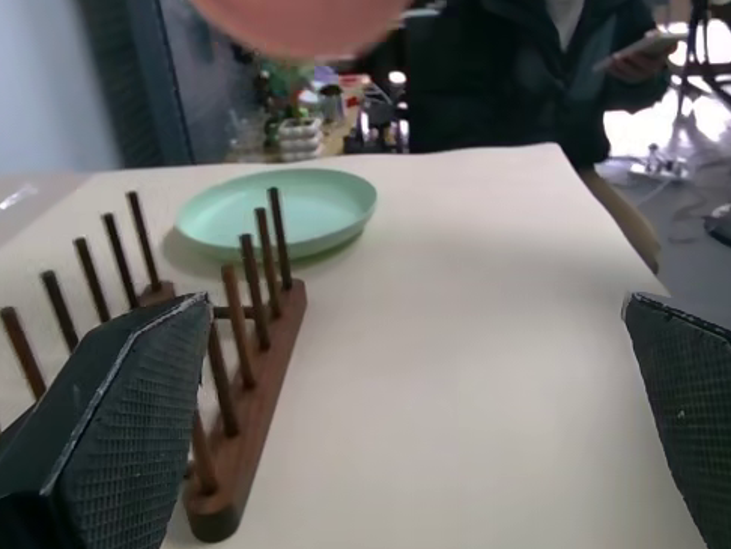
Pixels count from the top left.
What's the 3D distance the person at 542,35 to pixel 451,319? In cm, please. 86.3
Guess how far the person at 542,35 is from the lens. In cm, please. 108.2
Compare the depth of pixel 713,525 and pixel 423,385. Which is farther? pixel 423,385
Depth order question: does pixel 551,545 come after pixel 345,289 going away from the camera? nope
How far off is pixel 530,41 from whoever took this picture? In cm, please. 109.3
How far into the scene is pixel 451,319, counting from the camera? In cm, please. 41.2
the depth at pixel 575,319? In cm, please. 40.1
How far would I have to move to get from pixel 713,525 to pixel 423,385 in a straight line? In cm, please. 27.7
